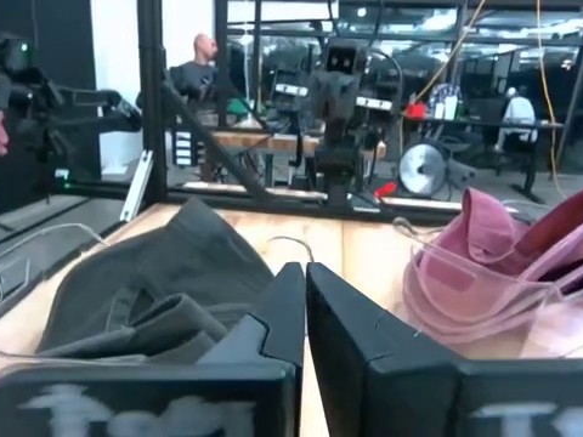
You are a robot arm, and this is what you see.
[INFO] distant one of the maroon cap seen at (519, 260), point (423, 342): the maroon cap seen at (519, 260)
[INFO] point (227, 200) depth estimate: 0.788 m
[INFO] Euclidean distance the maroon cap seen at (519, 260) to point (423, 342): 0.420 m
